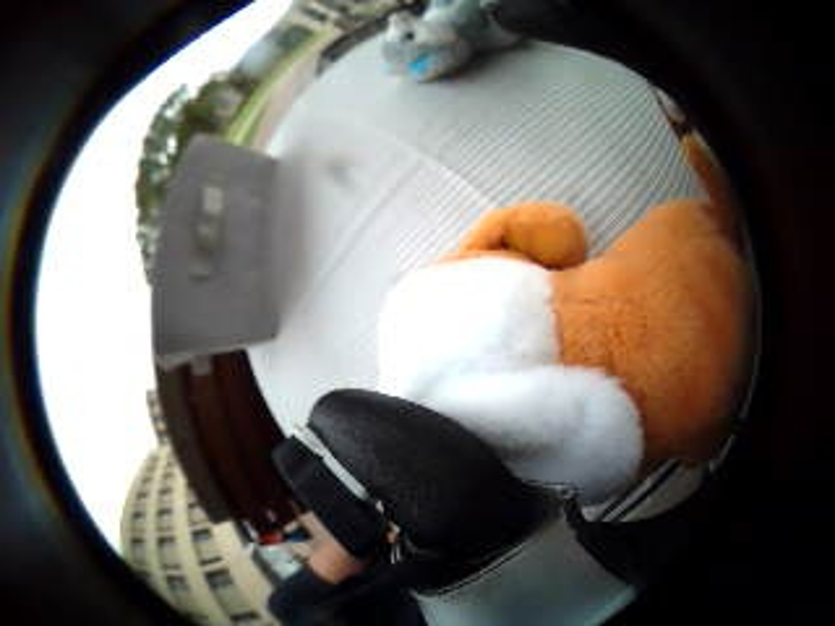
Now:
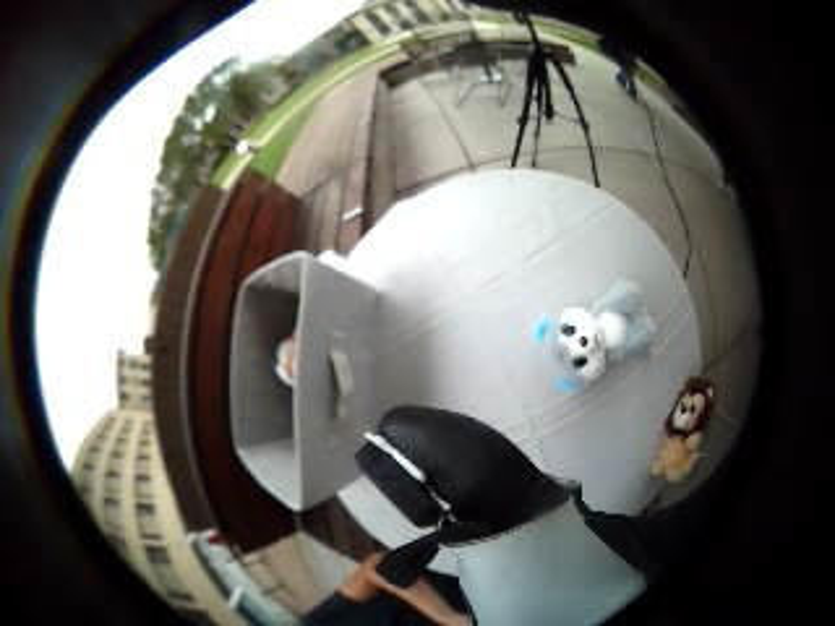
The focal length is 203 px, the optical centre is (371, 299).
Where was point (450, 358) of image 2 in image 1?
[315, 145]
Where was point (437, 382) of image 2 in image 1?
[306, 176]
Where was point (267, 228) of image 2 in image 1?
hidden
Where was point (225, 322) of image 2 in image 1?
hidden
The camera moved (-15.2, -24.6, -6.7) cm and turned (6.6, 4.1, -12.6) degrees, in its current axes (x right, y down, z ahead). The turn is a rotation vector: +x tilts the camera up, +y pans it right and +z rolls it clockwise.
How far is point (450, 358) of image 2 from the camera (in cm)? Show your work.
Same point in image 1: (315, 145)
Lens distortion: too large to triangulate
Estimated depth ≈ 27.0 cm
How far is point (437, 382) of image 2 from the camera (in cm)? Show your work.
Same point in image 1: (306, 176)
Lens distortion: too large to triangulate
Estimated depth ≈ 27.2 cm
